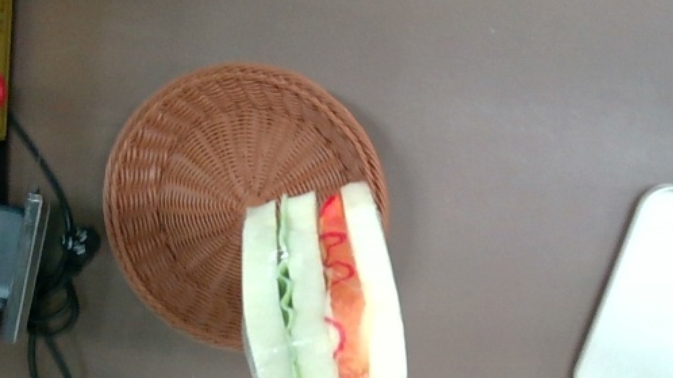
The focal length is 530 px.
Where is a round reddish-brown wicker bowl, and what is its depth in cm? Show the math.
Position in the image: (237, 135)
Edge pixels: (129, 280), (336, 100)
Apparent size = √((336 - 129)² + (280 - 100)²) = 274 px
Real size ≈ 28.2 cm
Depth = focal length × real size / apparent size = 530 × 28.2 / 274 = 54.5 cm
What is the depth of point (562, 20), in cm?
54.4
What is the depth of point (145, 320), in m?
0.603
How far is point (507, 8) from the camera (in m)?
0.542
